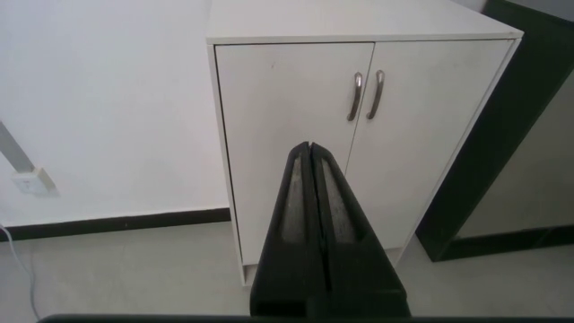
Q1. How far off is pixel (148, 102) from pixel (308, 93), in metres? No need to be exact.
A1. Straight line: 0.47 m.

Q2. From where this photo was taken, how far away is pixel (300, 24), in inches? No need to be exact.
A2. Its depth is about 18 in.

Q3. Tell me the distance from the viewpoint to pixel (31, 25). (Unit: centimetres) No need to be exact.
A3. Approximately 60 cm.

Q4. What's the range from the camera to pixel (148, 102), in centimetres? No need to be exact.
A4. About 75 cm from the camera.

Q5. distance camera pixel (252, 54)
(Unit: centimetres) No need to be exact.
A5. About 42 cm.

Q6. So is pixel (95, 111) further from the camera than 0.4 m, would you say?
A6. yep

